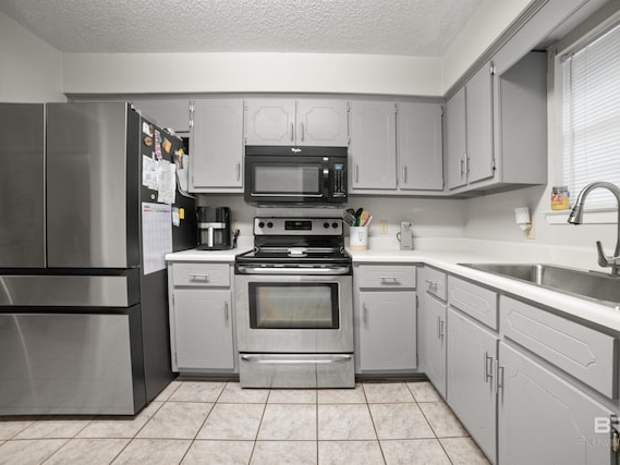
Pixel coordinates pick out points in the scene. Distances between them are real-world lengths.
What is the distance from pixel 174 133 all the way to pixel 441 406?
2.67 m

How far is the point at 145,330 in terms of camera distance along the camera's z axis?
1.77 metres

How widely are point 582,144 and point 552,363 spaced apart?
4.18 feet

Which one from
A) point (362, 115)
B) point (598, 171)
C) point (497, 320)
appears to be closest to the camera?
point (497, 320)

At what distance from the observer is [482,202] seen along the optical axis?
2.30 metres

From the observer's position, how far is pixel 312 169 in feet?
7.12

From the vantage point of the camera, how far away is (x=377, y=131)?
2.32m

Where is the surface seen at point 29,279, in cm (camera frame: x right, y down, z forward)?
(-156, 26, 161)

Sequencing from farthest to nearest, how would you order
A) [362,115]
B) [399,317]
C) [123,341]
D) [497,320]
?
[362,115], [399,317], [123,341], [497,320]

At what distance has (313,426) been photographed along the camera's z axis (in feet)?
5.14

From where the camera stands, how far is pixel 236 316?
1.97 m

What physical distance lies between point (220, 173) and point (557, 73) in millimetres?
2333

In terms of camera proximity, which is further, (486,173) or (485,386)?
(486,173)

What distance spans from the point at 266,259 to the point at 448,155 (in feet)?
5.55

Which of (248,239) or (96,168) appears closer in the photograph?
(96,168)

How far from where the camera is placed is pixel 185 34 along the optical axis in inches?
83.9

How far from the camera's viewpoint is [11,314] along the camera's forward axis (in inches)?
64.2

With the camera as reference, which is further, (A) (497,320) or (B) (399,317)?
(B) (399,317)

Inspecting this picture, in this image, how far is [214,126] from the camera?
7.68 feet

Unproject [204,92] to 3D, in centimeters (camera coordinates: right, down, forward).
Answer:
(-87, -116, 233)

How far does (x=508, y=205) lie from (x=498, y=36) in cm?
106

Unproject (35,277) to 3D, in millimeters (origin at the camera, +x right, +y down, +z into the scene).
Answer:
(-1531, 249, 1611)

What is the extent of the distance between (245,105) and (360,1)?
110 centimetres
